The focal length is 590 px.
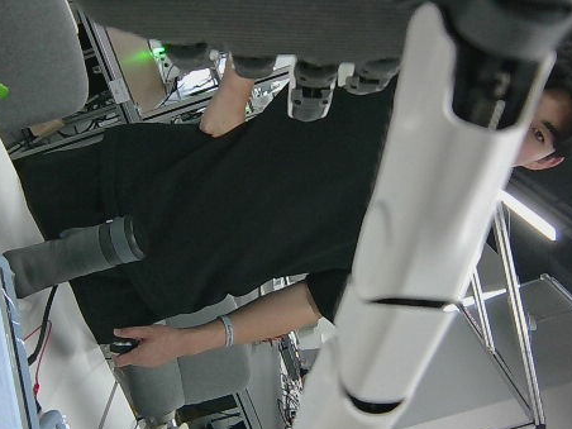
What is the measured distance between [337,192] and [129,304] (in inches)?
19.69

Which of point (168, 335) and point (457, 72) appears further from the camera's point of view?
point (168, 335)

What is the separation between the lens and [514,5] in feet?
0.279

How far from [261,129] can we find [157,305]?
43.3cm

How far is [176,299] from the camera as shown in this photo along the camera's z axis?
4.062ft

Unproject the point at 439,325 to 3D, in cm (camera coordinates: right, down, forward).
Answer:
(4.5, 3.3, 17.5)

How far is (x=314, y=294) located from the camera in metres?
1.328

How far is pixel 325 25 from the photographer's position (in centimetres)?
10.8

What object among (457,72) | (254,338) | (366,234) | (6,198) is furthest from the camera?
(254,338)

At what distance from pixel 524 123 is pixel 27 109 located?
127.5cm

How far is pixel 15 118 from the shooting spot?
1215 millimetres

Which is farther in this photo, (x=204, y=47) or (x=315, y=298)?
(x=315, y=298)

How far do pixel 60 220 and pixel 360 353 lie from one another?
3.587 feet

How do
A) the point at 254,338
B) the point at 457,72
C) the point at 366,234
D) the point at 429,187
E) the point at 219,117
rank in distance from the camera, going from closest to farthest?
the point at 457,72 → the point at 429,187 → the point at 366,234 → the point at 219,117 → the point at 254,338

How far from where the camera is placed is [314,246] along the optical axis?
4.046 feet

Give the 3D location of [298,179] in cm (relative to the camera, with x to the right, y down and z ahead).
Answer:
(2.4, -7.2, 118.0)

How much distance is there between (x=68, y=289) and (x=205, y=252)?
28.7 centimetres

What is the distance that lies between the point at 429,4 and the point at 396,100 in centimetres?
2.1

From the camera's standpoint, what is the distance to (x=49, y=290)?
3.533ft

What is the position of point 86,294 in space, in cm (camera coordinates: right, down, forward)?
(-41.8, 16.7, 121.3)

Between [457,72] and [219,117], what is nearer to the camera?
[457,72]

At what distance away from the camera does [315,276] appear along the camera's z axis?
4.378ft

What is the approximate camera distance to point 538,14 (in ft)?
0.280
